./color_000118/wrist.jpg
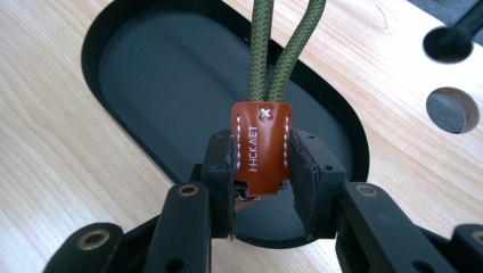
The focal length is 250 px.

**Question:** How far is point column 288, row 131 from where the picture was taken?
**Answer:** 10 cm.

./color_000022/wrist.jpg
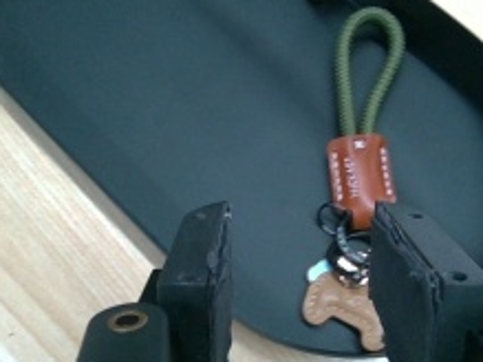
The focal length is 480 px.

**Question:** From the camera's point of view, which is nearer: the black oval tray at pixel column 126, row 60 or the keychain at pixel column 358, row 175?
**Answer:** The keychain.

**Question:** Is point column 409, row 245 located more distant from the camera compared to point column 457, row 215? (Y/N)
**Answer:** N.

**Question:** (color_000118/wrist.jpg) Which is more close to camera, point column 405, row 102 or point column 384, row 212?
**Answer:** Point column 384, row 212.

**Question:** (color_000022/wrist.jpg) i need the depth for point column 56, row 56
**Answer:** 25 cm.

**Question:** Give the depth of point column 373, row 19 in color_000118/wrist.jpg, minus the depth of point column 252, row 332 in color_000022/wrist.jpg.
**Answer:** 8 cm.

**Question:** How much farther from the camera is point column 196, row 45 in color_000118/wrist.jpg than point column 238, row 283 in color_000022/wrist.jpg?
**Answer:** 7 cm.

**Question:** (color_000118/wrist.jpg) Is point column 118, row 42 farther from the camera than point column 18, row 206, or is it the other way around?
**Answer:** Point column 118, row 42.

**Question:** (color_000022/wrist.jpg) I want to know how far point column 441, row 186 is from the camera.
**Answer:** 21 cm.

